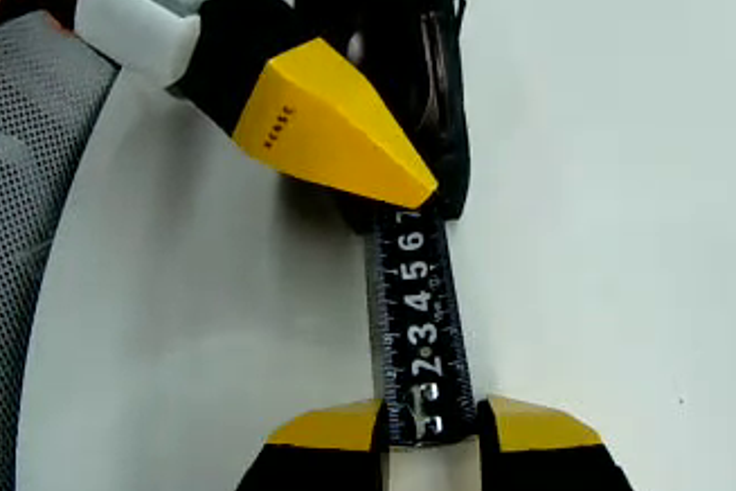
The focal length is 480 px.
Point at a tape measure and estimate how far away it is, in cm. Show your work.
Location: (415, 323)
Edges: (372, 332), (461, 317)
Size in the image = sqrt((461 - 372)^2 + (332 - 317)^2) = 90 px
Actual size ≈ 2.3 cm
Depth = focal length * actual size / size in the image = 480 * 2.3 / 90 = 12.3 cm
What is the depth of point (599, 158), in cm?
17.1
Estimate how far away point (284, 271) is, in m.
0.15
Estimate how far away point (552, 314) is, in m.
0.14
